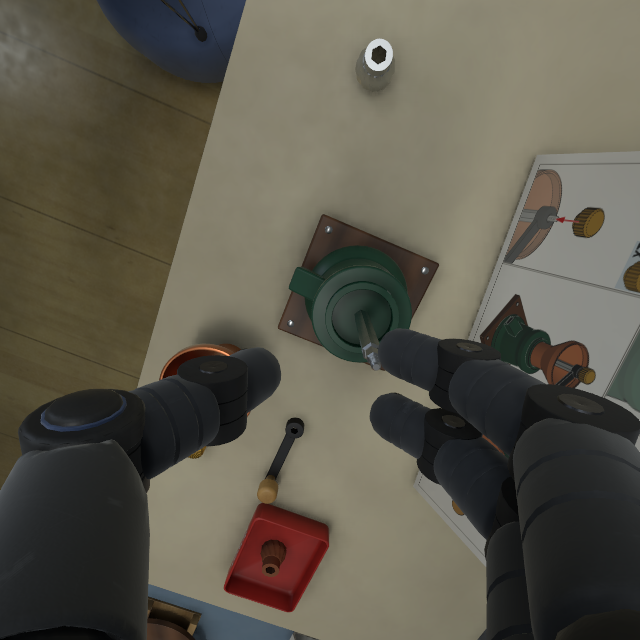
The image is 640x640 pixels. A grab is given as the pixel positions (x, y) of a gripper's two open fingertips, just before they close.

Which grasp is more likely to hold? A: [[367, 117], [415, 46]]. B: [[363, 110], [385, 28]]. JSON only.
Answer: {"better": "B", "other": "slips"}

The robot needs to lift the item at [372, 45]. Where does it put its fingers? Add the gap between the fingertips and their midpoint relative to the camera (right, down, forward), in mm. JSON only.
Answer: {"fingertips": [[334, 74], [417, 61]], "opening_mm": 79, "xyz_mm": [53, -241, 329]}

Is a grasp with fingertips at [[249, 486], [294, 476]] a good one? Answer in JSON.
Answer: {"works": true}

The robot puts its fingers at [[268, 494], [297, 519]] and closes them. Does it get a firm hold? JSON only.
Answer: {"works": false, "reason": "finger_hits_object"}

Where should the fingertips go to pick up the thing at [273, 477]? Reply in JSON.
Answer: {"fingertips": [[250, 471], [289, 488]]}

